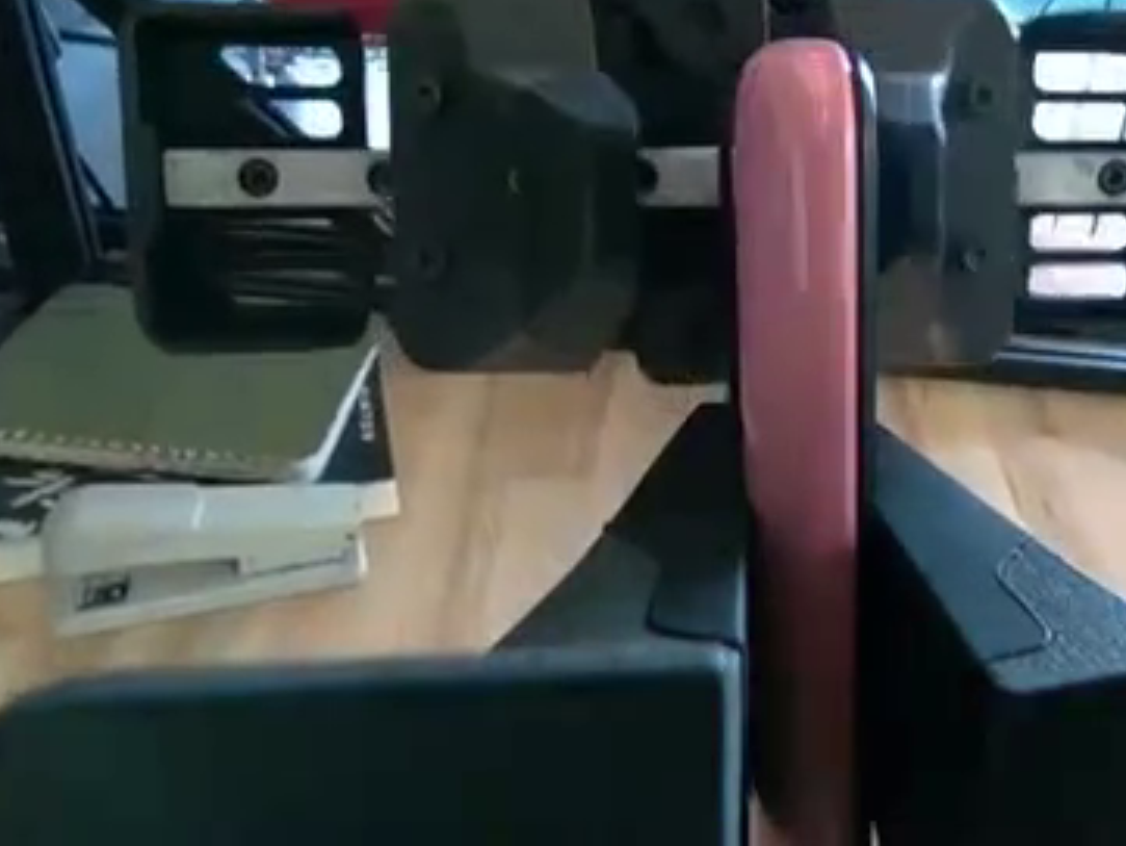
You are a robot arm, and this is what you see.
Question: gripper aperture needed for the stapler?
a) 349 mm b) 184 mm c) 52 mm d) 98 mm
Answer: c

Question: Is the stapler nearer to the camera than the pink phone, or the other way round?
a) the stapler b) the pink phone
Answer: b

